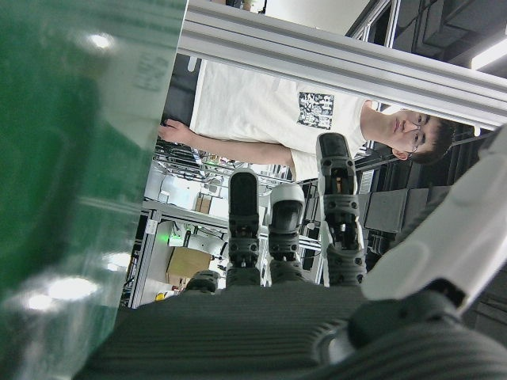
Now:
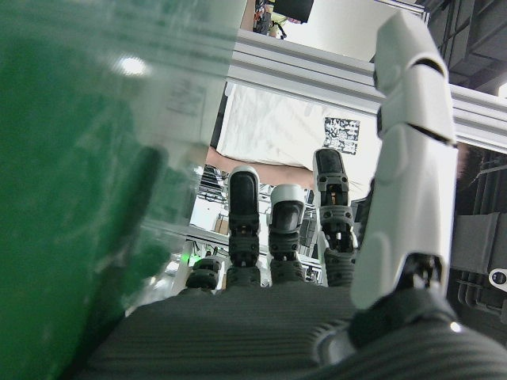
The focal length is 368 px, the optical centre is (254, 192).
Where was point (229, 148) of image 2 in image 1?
[202, 126]
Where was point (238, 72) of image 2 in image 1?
[201, 46]
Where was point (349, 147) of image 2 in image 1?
[324, 122]
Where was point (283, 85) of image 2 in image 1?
[249, 59]
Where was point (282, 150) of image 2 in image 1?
[257, 127]
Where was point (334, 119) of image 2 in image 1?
[308, 94]
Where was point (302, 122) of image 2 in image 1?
[276, 97]
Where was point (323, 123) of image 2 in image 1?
[297, 98]
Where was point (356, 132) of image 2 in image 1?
[330, 107]
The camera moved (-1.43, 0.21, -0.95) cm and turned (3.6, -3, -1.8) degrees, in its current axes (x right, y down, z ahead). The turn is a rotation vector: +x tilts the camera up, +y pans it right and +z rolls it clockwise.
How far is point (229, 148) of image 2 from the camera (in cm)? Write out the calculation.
Match in image 1: (202, 126)
Lens distortion: small
Corrected for the turn = (202, 126) rotated by (-3.6, 3, 1.8) degrees = (224, 149)
Shift in x = 224 − 229 = -5 px, too small to triangulate
Depth ≈ 122.5 cm
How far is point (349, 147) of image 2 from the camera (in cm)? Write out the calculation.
Match in image 1: (324, 122)
Lens distortion: small
Corrected for the turn = (324, 122) rotated by (-3.6, 3, 1.8) degrees = (345, 148)
Shift in x = 345 − 349 = -4 px, too small to triangulate
Depth ≈ 122.5 cm
